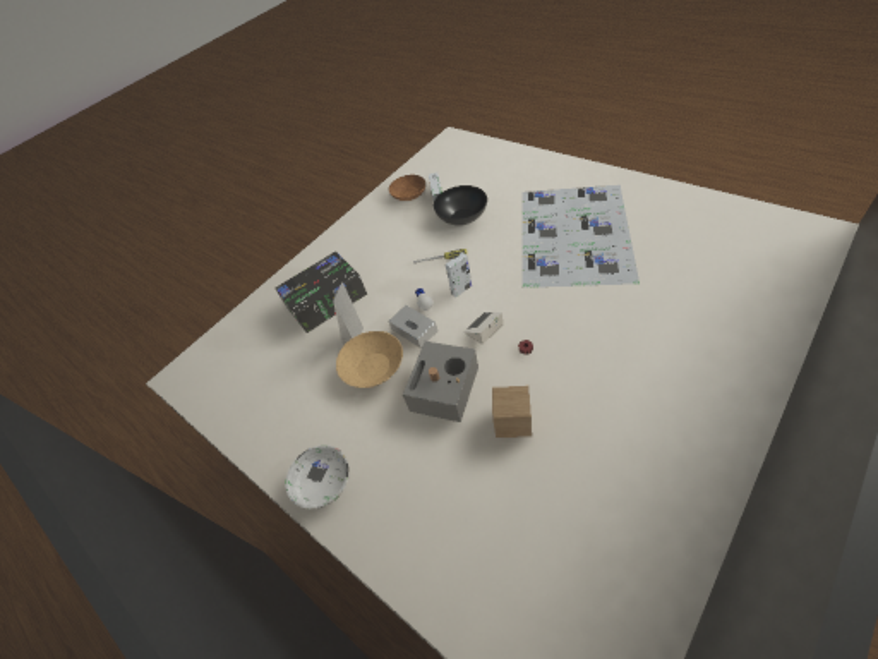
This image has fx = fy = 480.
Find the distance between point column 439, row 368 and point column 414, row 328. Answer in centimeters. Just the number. 14
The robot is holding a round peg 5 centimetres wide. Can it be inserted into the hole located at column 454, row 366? No.
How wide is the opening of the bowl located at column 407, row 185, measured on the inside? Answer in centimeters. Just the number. 9
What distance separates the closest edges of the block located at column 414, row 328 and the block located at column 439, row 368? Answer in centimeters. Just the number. 3
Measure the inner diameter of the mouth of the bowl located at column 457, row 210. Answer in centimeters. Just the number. 12
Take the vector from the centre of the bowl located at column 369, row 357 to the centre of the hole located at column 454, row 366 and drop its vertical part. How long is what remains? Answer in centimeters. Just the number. 16
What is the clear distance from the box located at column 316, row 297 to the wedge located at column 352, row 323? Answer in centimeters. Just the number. 5
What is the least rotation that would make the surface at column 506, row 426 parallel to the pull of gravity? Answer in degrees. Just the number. 1
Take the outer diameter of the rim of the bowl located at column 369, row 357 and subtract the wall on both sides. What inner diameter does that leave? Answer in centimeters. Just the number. 12
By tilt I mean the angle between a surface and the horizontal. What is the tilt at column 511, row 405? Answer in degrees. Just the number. 0
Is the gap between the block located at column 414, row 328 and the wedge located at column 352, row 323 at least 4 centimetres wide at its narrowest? Yes.
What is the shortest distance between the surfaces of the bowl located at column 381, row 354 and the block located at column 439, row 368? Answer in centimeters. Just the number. 3
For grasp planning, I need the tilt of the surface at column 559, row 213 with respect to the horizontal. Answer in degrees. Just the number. 0
